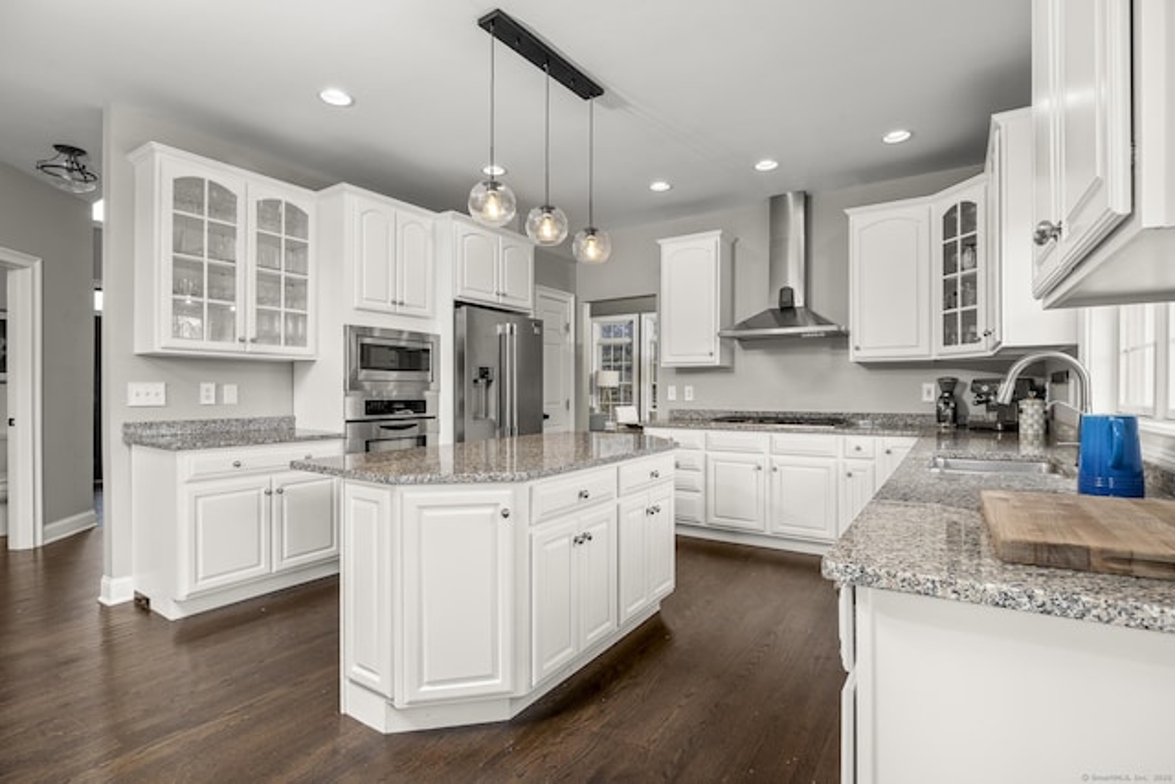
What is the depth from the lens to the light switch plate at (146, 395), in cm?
314.6
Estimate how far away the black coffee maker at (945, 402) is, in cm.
384.8
